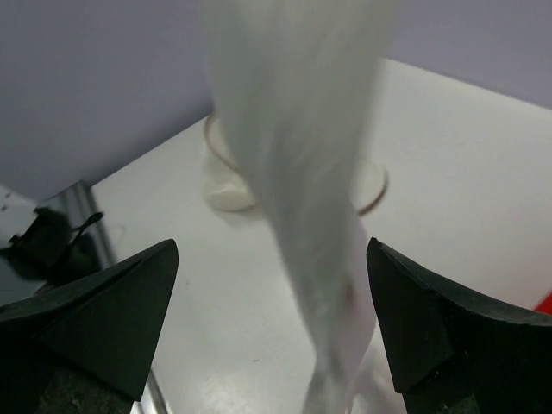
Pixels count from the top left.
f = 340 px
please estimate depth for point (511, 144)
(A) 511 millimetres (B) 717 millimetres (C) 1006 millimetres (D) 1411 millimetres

A

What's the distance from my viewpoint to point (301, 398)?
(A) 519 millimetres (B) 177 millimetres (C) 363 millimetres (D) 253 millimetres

C

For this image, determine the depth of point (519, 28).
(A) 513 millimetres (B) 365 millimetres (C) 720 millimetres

A

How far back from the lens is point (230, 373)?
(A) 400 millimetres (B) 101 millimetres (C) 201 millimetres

A

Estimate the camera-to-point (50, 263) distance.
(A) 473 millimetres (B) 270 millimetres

A

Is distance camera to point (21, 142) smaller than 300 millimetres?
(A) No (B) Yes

A

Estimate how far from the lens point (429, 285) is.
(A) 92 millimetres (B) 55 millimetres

A

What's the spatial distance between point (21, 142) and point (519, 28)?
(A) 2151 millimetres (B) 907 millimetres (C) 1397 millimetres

B

